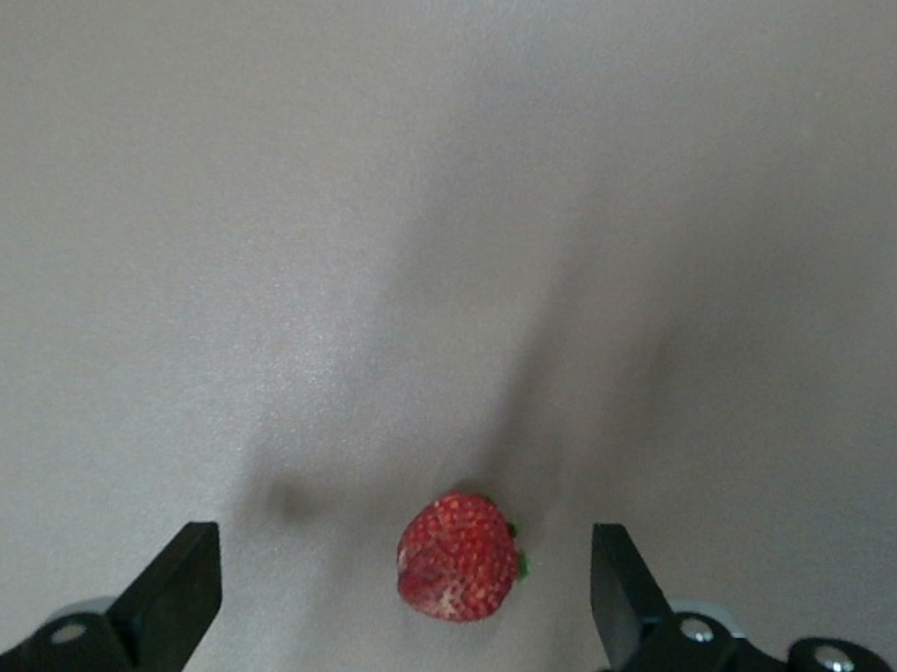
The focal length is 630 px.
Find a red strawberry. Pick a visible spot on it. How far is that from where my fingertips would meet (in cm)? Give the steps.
Where the fingertips would meet: at (408, 537), depth ≈ 16.4 cm
Red strawberry: at (459, 560), depth ≈ 16.1 cm
Ahead = object depth − fingertip depth = 16.1 − 16.4 = -0.3 cm
Right of the fingertips ≈ 1.3 cm
Down from the fingertips ≈ 0.5 cm
Distance = √(ahead² + right² + down²) = √((-0.3)² + 1.3² + 0.5²) = 1.4 cm
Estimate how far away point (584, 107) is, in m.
0.186
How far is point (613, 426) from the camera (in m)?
0.179
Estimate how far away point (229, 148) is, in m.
0.187
